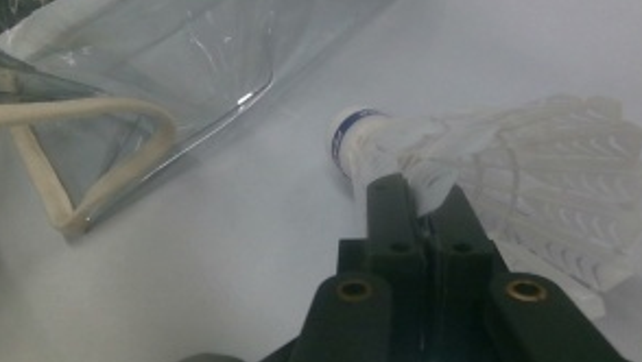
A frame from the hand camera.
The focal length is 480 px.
### What's the range from the camera to pixel 485,354?
approx. 7.4 centimeters

### pixel 457,334 or pixel 529,221 nearer to camera
pixel 457,334

### Could you estimate how far pixel 302,192 is from the camera?
approx. 18.7 centimeters

### How far from pixel 485,354 is pixel 457,334?
approx. 0.5 centimeters

